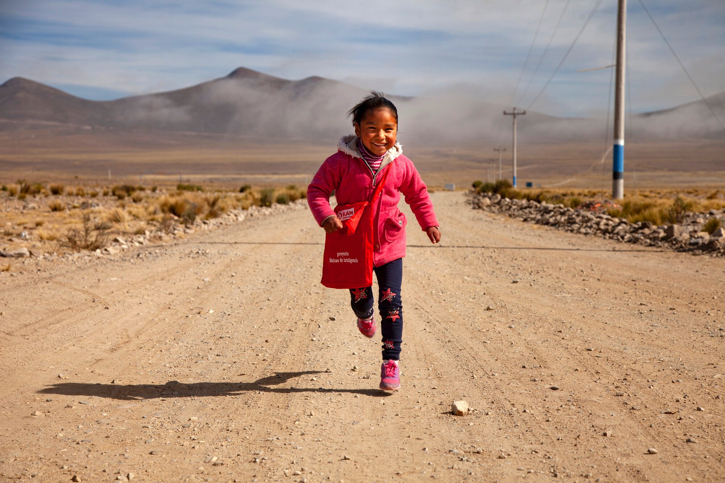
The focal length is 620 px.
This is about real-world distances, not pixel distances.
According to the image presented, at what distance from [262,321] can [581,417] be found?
3395 millimetres

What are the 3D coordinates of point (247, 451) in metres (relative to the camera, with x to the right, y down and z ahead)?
(-0.57, 1.04, 3.09)

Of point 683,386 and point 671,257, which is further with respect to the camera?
point 671,257

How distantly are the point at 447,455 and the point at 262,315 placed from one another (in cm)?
360

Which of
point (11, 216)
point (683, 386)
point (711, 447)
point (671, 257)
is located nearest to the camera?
point (711, 447)

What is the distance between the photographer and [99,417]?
359 cm

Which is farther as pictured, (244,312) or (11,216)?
(11,216)

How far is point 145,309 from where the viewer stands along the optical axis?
6574 millimetres

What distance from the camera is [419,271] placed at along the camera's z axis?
9.04m

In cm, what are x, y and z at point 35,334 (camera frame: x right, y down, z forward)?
(-288, 82, 550)

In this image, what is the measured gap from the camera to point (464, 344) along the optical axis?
512cm

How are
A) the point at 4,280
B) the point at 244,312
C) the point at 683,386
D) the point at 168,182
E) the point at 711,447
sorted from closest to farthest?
1. the point at 711,447
2. the point at 683,386
3. the point at 244,312
4. the point at 4,280
5. the point at 168,182

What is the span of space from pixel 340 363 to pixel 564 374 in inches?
63.4

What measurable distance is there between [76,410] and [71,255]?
7685mm

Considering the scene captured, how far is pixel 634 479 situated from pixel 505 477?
1.82 ft

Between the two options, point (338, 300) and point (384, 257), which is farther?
point (338, 300)

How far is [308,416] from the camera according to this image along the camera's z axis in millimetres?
3592

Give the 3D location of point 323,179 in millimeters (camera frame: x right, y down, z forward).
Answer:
(-249, -402, 4020)

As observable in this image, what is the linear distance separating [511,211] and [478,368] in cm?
1984

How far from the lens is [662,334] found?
210 inches

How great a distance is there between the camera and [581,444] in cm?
311

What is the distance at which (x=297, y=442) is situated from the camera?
10.5ft

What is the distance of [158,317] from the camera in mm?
6227
